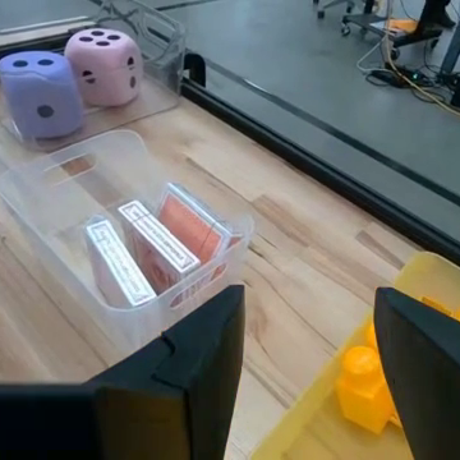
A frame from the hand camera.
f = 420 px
What is the forward (approach-axis) distance from the jaw tips to the yellow bin at pixel (313, 435), in centimeters? No need to be exact. Spell it out.
Answer:
Fourteen centimetres.
is the yellow bin at pixel (313, 435) on the gripper's right side
Answer:
Yes.
Up or down, and how much, to bring the fingers in line with the yellow bin at pixel (313, 435) in the wrist camera picture, in centimeters? No need to be exact. Spell it out.
Answer:
Down twenty centimetres.
